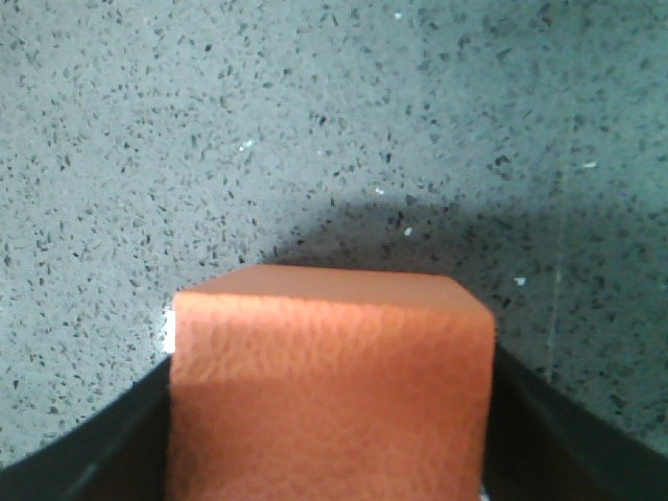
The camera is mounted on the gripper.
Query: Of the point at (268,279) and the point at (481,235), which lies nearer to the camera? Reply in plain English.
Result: Looks like the point at (268,279).
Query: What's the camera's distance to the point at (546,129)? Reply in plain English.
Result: It's 14.6 cm away.
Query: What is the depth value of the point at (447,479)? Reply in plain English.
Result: Its depth is about 9.5 cm.
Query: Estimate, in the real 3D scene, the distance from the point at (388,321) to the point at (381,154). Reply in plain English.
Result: Estimated: 7.1 cm.
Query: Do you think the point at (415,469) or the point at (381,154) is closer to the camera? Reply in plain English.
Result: I'd say the point at (415,469).
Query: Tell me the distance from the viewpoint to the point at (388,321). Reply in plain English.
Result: Looks like 9.6 cm.
